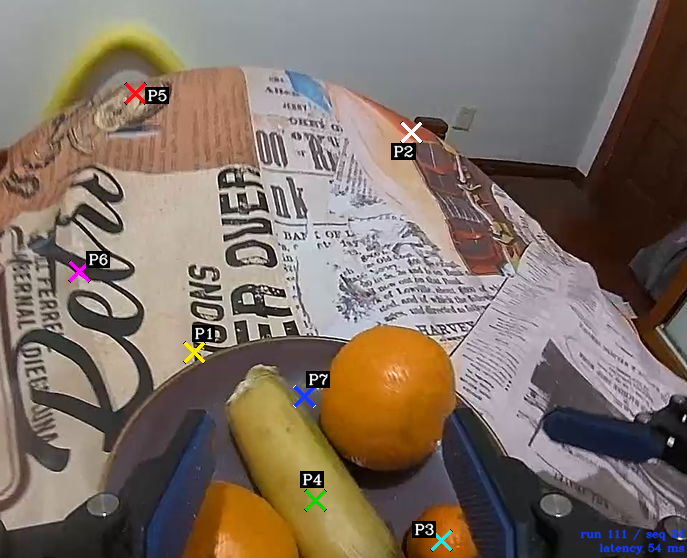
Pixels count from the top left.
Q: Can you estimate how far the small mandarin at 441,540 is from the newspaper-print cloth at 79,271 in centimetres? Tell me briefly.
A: The distance is about 28.3 cm.
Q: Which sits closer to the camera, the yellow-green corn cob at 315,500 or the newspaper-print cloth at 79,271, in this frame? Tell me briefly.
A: I'd say the yellow-green corn cob.
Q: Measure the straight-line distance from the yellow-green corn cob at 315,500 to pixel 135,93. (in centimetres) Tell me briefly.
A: Just about 49.6 cm.
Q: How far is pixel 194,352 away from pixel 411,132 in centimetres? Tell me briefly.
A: Around 43.5 cm, point to point.
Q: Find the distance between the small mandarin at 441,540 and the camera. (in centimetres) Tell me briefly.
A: About 15.6 cm from the camera.
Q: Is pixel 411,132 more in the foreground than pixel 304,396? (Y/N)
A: N
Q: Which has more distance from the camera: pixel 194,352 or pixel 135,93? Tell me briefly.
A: I think pixel 135,93.
